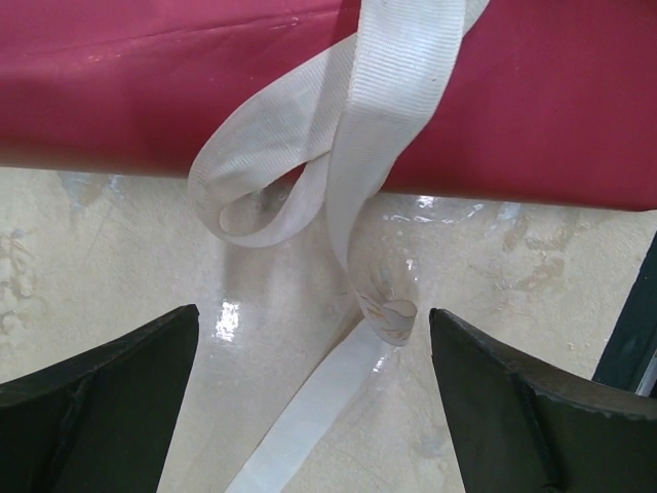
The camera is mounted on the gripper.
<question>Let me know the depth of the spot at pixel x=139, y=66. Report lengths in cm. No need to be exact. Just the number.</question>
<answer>10</answer>
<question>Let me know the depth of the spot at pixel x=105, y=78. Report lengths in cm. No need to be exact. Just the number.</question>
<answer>10</answer>
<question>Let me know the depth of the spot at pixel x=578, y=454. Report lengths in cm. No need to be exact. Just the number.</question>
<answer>6</answer>
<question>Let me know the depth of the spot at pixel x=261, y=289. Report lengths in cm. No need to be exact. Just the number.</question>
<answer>19</answer>
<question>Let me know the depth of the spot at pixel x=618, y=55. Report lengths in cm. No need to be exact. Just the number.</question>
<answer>13</answer>
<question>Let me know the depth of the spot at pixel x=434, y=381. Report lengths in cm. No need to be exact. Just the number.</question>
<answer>20</answer>
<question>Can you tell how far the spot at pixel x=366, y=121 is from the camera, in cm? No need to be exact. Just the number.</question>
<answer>10</answer>
